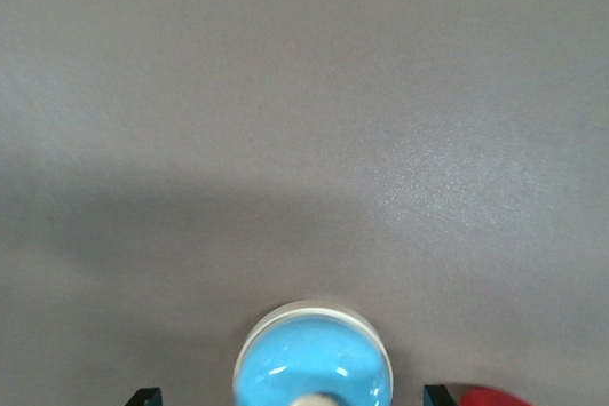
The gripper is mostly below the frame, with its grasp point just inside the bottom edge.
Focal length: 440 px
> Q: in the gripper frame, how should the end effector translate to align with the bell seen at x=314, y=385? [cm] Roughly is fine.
1 centimeter right and 1 centimeter up.
